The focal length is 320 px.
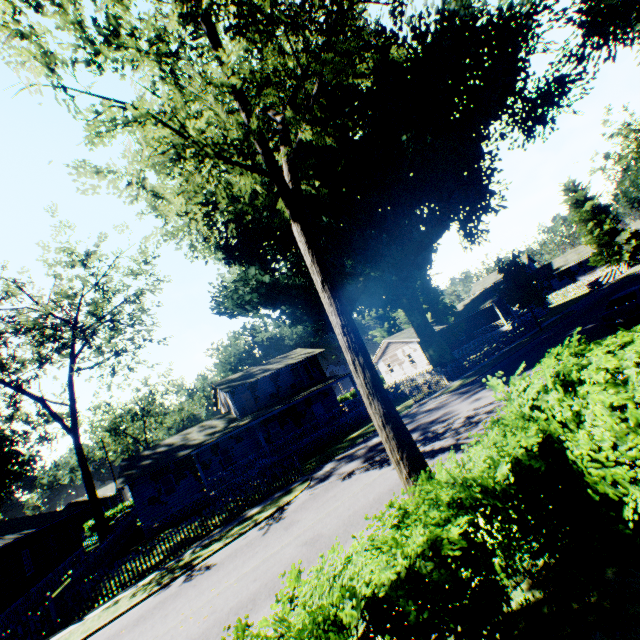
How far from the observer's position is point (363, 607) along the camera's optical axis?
10.6ft

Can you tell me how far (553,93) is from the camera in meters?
23.3

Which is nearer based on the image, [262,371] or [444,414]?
[444,414]

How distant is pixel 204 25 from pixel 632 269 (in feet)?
187

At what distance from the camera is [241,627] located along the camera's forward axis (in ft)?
11.8

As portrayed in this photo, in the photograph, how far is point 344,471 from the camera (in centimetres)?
1634

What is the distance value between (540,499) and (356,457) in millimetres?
14437

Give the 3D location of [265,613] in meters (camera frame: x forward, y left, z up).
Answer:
(7.77, 1.32, -7.12)

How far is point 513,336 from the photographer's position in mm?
31672

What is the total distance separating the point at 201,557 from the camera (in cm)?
1388

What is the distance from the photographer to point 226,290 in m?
30.0

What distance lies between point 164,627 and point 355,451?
11.9 meters

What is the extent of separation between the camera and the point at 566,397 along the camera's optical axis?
171 inches

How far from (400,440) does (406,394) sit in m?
24.4

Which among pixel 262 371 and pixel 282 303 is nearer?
pixel 282 303

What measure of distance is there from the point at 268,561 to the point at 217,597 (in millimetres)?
1703

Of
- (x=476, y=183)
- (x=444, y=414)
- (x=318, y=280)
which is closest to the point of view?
(x=318, y=280)

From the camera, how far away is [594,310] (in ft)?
87.9

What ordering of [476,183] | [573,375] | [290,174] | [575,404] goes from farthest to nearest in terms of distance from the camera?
1. [476,183]
2. [290,174]
3. [573,375]
4. [575,404]

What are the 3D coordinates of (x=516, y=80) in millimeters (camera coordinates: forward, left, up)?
(23578, -14478, 17647)

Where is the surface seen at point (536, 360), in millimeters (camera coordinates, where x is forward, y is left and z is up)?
(19500, -13193, -2468)

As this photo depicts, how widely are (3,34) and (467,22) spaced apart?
28.4m
